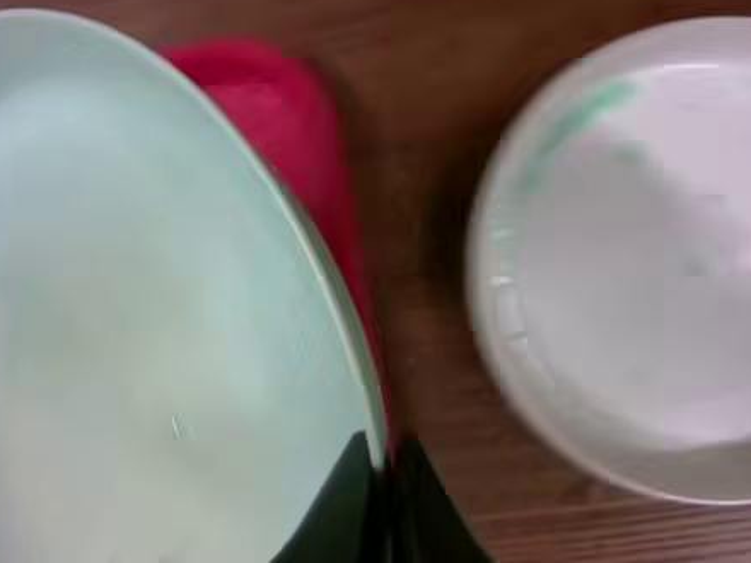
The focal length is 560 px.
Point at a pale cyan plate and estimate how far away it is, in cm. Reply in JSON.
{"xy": [101, 290], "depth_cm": 13.3}
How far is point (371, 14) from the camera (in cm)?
24.9
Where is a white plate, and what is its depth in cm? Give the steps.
Location: (698, 256)
Opposite edges: (702, 19), (702, 502)
Size in pixels = 502 - 19 = 483 px
Actual size: about 18.3 cm
Distance from the camera = focal length * actual size / size in pixels = 560 * 18.3 / 483 = 21.2 cm
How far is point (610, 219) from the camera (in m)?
0.23
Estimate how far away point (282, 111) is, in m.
0.25
